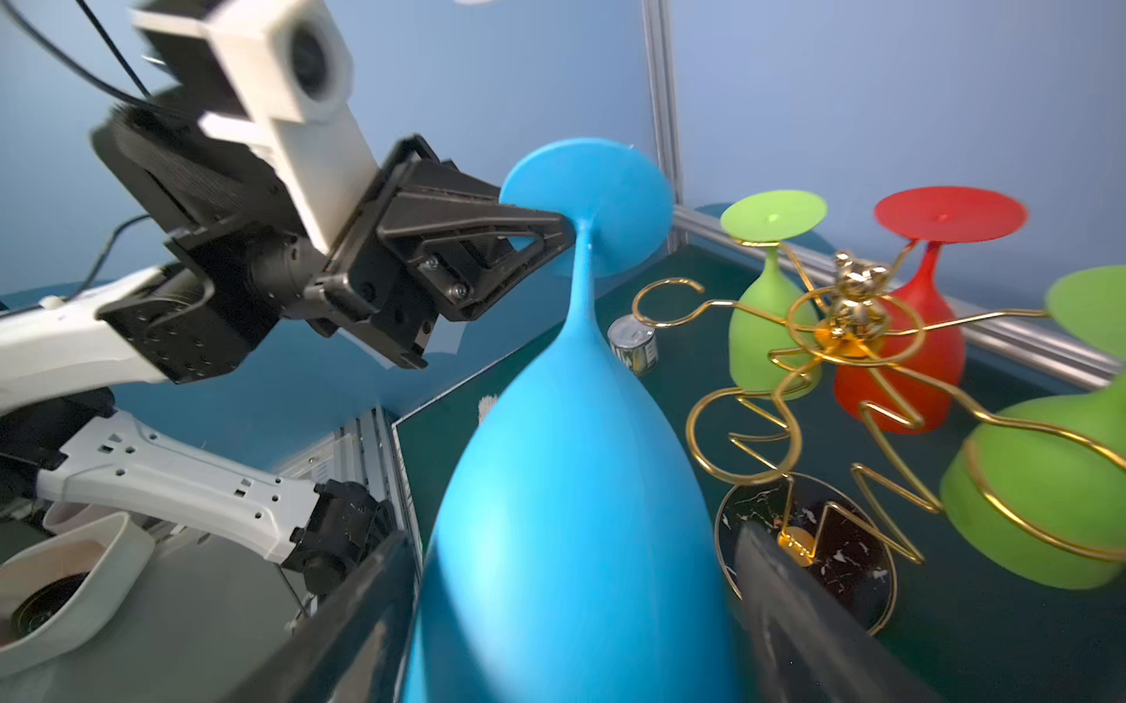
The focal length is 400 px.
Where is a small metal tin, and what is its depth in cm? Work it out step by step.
Position in the image: (631, 338)
Edge pixels: (614, 321), (655, 364)
Size in pixels = sqrt((655 - 614)^2 + (364 - 321)^2) = 59 px
Actual size ≈ 9.3 cm
Distance = focal length * actual size / size in pixels = 400 * 9.3 / 59 = 63.1 cm
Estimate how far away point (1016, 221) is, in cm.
24.2
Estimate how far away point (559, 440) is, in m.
0.085
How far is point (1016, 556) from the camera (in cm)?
24.5
